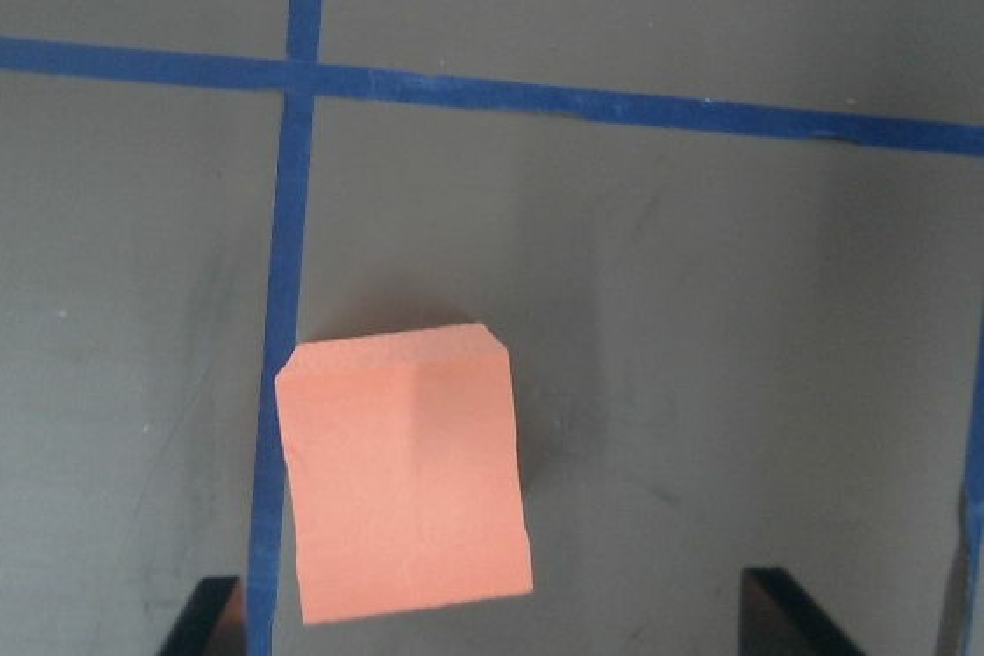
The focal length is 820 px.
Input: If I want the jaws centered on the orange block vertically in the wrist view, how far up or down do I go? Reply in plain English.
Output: Relative to where the jaws point in the wrist view, the orange block is 2.0 cm up.
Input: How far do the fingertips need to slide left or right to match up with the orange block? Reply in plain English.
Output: Seen from the wrist camera, the orange block is offset from the fingertips by 2.0 cm to the left.
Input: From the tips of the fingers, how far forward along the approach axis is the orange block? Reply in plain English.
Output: Ignoring sideways offset, the orange block is ahead of the fingertips along the gripper's pointing direction by 5.3 cm.
